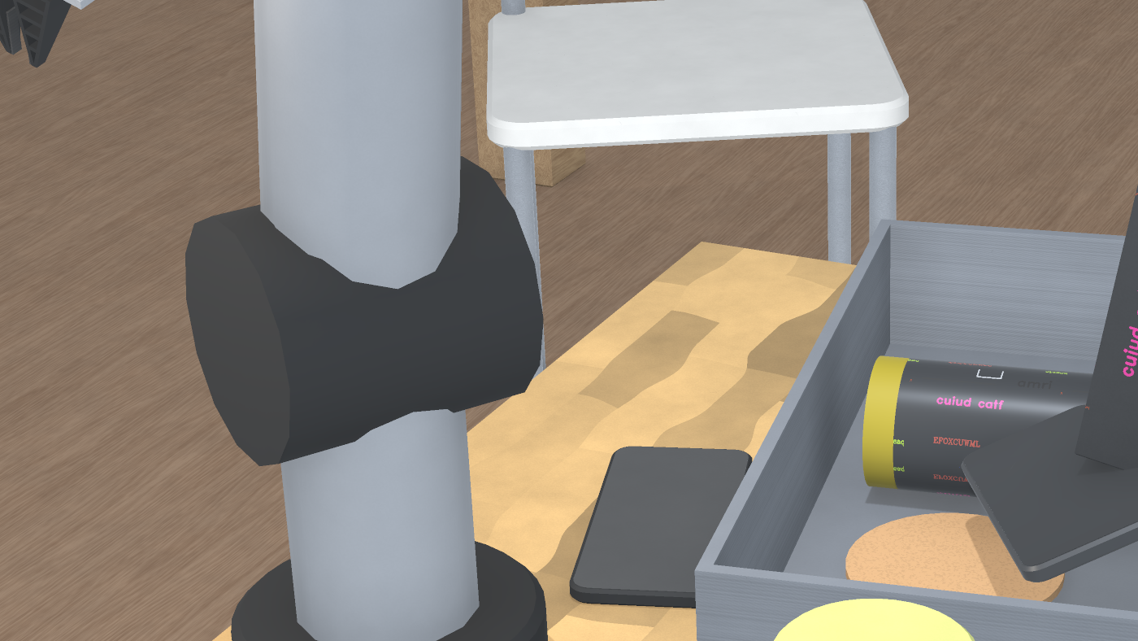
Between the point at (1081, 366) and the phone at (654, 525), the distance is 29 centimetres.
From the camera, the point at (710, 102) is more distant than the point at (1031, 560) by 156 centimetres.
Relative to the camera, the phone at (654, 525) sits at a depth of 122 centimetres.
The range from the camera to the point at (182, 31) is 453 centimetres.
The real-world distance between the point at (1044, 578) and the point at (182, 31) is approximately 363 centimetres.
